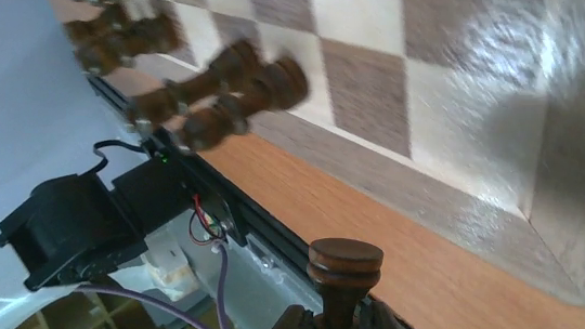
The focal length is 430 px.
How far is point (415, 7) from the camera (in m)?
0.09
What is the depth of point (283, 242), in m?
0.33
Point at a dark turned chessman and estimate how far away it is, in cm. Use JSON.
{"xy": [234, 67], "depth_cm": 14.5}
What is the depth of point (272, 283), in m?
0.41
